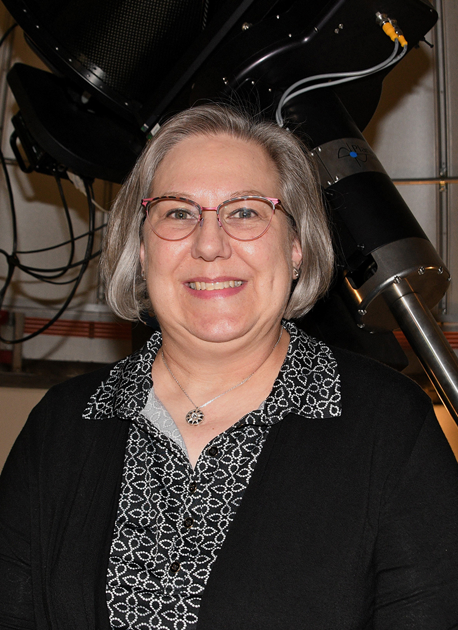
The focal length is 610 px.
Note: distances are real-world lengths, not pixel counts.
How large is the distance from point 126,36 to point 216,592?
1149 mm

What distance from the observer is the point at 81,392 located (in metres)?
1.26

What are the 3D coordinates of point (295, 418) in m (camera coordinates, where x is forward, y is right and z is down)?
(1.06, 0.12, 0.18)

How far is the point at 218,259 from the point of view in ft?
3.53

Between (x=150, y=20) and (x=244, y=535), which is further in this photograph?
(x=150, y=20)

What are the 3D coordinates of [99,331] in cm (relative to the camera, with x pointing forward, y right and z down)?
(326, -69, 9)

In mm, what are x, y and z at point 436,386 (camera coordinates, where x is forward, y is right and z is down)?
(1104, 377, 129)

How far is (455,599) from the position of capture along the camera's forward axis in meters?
0.88

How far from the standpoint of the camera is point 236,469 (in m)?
1.02

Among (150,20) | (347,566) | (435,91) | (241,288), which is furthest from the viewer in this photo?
(435,91)

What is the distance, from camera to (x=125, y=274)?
4.39 feet

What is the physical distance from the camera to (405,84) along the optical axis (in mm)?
2918

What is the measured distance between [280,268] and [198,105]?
0.46m

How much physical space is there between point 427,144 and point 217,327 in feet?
7.41

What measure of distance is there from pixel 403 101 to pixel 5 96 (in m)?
1.98

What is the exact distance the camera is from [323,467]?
992 millimetres

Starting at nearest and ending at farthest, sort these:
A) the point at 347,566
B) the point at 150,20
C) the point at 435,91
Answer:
the point at 347,566 → the point at 150,20 → the point at 435,91

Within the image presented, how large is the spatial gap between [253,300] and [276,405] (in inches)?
7.5

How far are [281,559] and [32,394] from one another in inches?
53.9

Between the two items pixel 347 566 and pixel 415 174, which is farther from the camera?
pixel 415 174

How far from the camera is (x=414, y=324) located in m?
1.13

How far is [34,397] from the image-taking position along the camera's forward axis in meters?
2.06

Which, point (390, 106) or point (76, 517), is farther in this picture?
point (390, 106)
